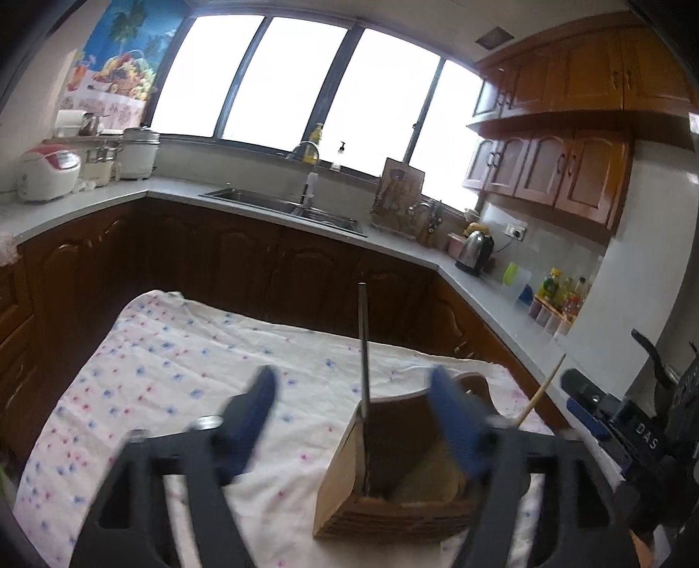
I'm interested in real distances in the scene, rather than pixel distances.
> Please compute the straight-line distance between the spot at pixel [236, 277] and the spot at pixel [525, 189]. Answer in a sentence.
The distance of the spot at pixel [236, 277] from the spot at pixel [525, 189] is about 137.6 cm.
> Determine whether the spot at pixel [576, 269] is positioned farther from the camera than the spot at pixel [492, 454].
yep
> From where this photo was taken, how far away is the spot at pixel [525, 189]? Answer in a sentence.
The range from the camera to the spot at pixel [525, 189] is 99.0 cm.
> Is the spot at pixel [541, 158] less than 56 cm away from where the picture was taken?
nope
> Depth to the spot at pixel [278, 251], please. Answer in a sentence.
The distance between the lens and the spot at pixel [278, 251] is 105.4 cm.
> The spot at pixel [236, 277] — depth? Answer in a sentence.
From the viewpoint of this photo, the spot at pixel [236, 277] is 107.8 cm away.
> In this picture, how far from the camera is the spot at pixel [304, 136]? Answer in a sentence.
The estimated depth of the spot at pixel [304, 136] from the camera is 146.1 cm.
